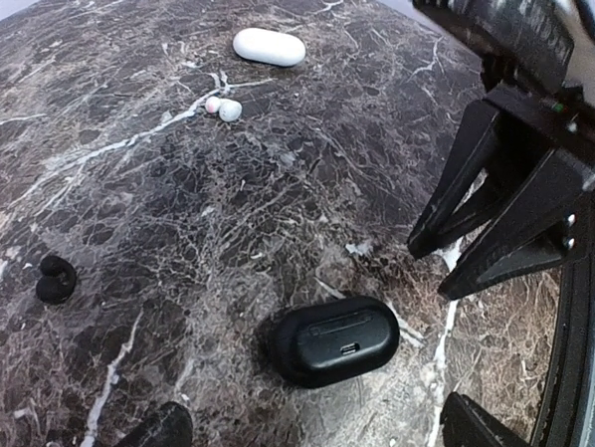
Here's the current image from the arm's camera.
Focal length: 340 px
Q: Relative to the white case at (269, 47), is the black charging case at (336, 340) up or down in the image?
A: Down.
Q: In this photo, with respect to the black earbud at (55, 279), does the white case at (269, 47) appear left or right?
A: Right.
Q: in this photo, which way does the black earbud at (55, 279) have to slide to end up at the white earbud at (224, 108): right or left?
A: Right.
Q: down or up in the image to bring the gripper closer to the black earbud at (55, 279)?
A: Up.
